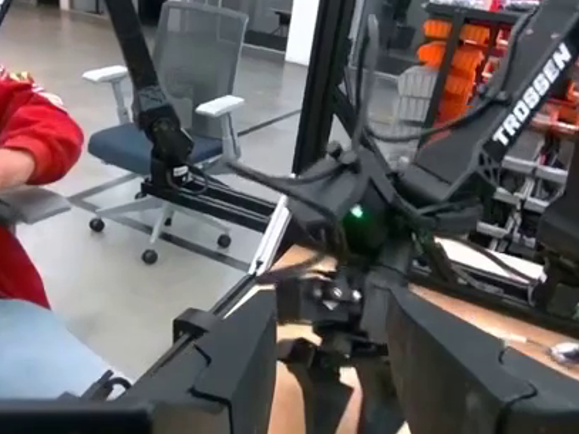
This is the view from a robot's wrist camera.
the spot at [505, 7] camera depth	221 centimetres
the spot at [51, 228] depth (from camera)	217 centimetres
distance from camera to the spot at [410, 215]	38 centimetres
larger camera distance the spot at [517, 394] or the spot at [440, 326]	the spot at [440, 326]
